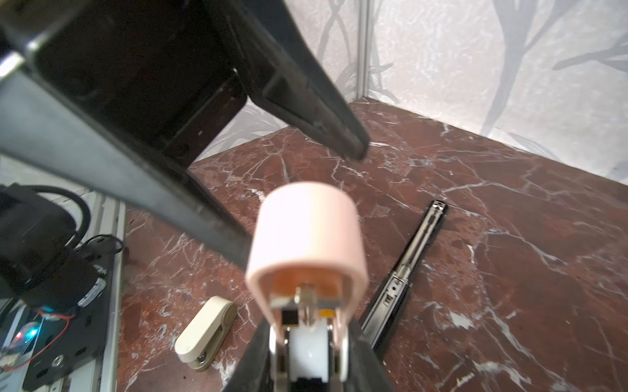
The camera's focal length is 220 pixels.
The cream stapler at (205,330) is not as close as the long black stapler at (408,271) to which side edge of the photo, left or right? right
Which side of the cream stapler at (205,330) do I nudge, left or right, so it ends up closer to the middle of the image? left
